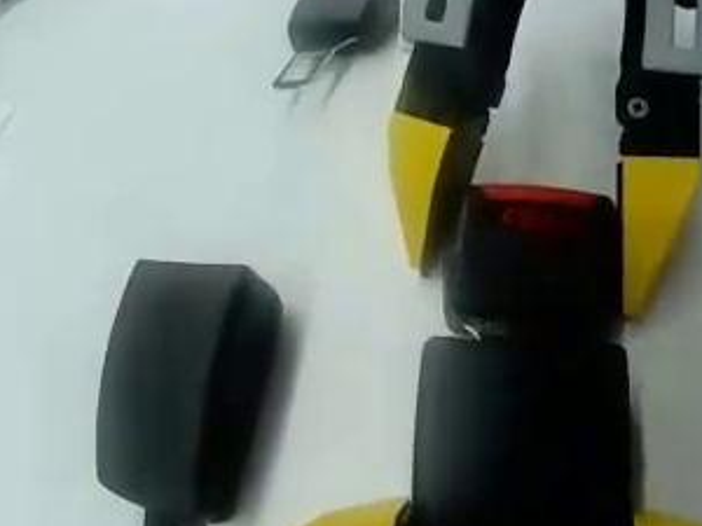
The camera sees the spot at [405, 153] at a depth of 148 mm.
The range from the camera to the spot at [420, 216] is 152 mm.
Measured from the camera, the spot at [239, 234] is 196 mm away.
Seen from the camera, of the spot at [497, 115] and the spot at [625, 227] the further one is the spot at [497, 115].
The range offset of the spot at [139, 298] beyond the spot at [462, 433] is 51 mm.
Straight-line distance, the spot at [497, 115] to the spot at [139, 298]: 155 mm.
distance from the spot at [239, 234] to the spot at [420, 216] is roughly 79 mm
